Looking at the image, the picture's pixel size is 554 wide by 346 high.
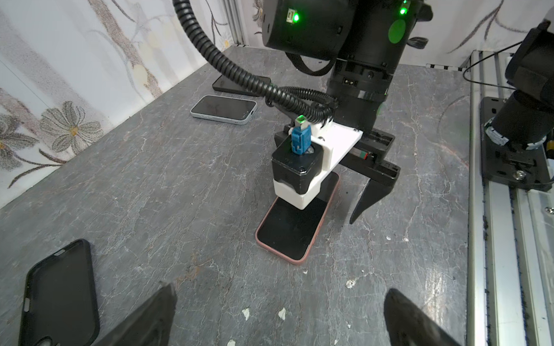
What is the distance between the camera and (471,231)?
0.258 m

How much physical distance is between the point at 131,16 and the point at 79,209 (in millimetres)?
454

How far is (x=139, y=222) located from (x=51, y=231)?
0.149m

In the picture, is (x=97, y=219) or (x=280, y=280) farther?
(x=97, y=219)

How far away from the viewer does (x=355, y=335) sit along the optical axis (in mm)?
211

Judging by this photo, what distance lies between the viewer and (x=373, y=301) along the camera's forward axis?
0.226 m

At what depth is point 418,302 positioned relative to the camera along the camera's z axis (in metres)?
0.221

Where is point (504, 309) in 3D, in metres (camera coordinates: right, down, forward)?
(0.228, 0.129, 0.205)

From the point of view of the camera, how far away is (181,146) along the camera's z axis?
1.425 ft

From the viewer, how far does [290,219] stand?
289 mm

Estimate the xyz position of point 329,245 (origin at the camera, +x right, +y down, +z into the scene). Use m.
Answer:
(0.069, 0.088, 0.271)

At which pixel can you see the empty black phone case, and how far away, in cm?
[60, 299], 27.0 cm

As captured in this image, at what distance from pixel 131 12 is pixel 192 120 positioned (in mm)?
306

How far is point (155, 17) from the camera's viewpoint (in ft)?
1.889

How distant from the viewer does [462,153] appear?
0.335 meters

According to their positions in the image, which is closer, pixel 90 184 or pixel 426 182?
pixel 426 182

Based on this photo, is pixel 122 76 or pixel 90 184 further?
pixel 122 76

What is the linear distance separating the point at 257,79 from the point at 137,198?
0.333 metres
